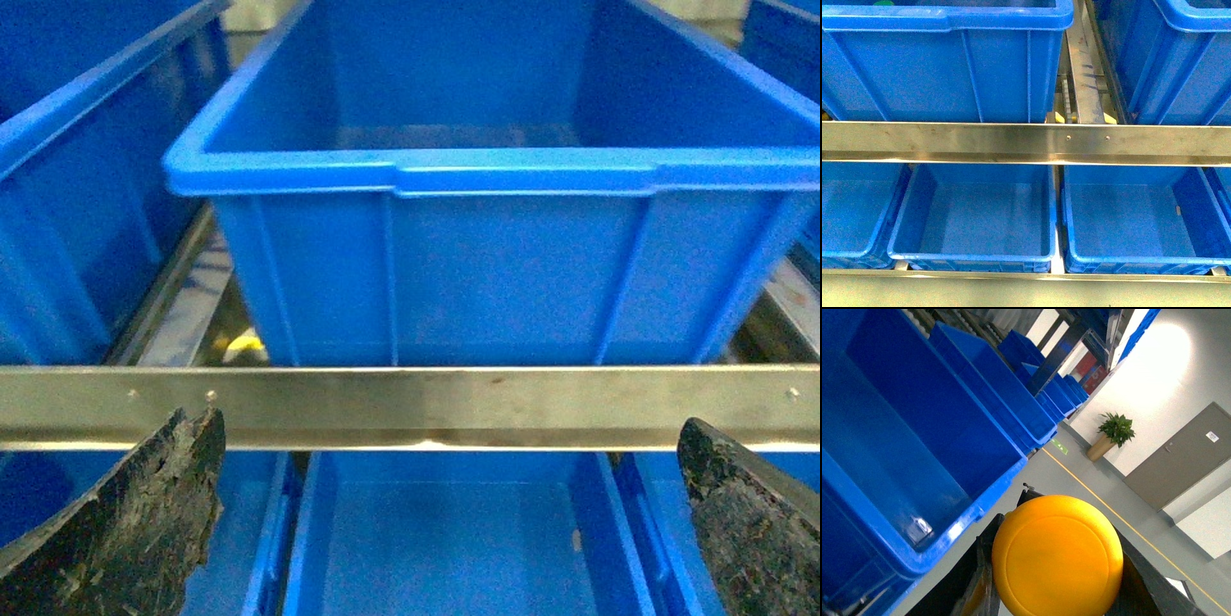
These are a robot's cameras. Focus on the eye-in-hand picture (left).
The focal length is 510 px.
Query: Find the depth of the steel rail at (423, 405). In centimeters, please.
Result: 31.8 cm.
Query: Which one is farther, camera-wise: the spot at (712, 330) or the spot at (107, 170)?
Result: The spot at (107, 170).
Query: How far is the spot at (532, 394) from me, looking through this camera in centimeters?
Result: 31.2 cm.
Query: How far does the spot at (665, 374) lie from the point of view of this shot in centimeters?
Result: 29.8 cm.
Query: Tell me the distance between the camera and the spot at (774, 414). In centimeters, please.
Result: 31.5 cm.
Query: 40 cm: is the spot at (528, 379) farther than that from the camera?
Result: No.
